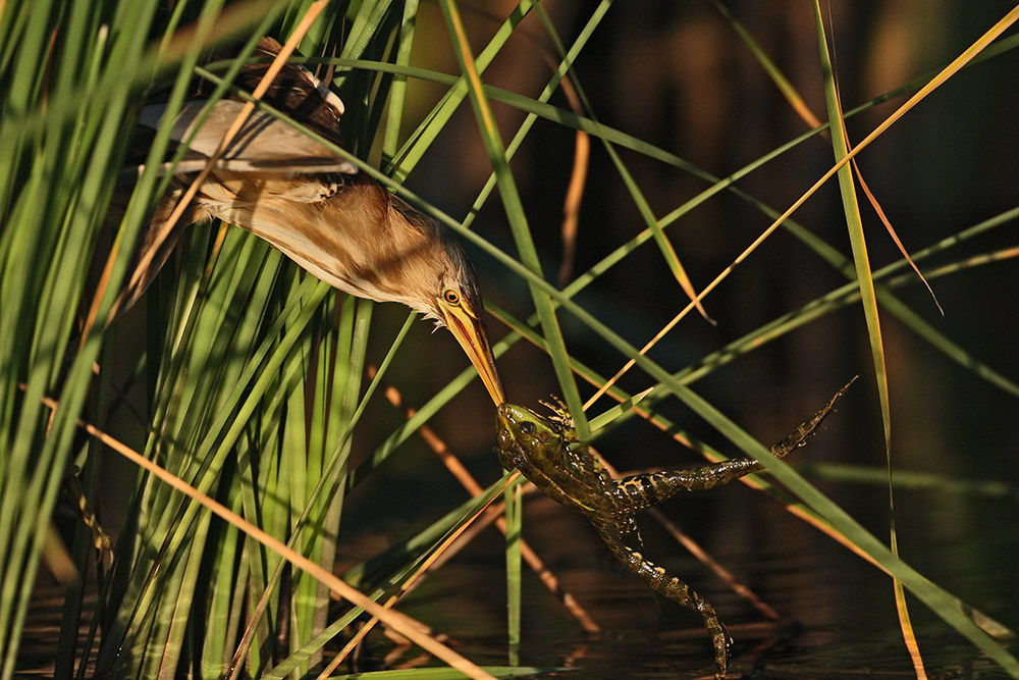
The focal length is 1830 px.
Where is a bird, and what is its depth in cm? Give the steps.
Position in the image: (312, 209)
Opposite edges: (147, 105), (504, 396)
Size in the image = √((504 - 147)² + (396 - 105)²) = 461 px
True size ≈ 20.5 cm
Depth = focal length × true size / size in the image = 1830 × 20.5 / 461 = 81.4 cm
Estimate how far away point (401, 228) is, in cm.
87.3
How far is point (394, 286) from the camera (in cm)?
86.9
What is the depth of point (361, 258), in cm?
84.6
